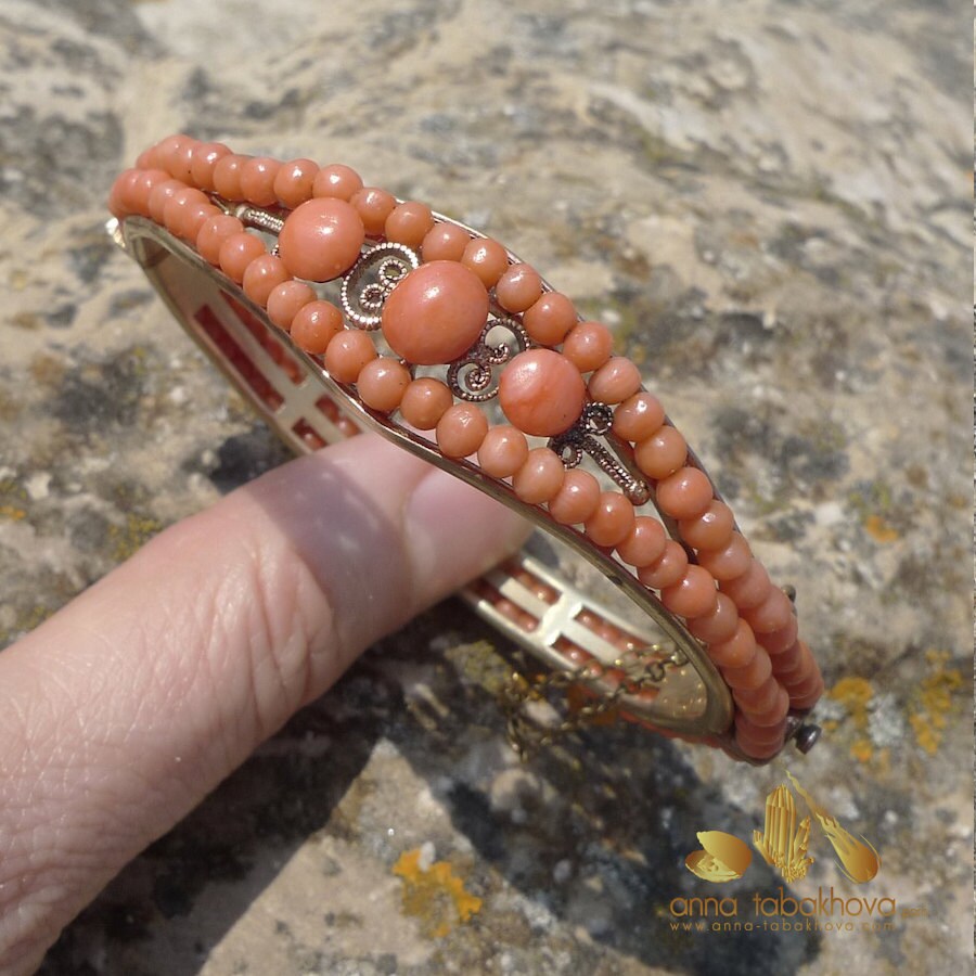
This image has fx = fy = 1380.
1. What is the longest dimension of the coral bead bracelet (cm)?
6.7 centimetres
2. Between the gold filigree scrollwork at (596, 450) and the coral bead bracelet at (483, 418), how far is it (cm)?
0.9 centimetres
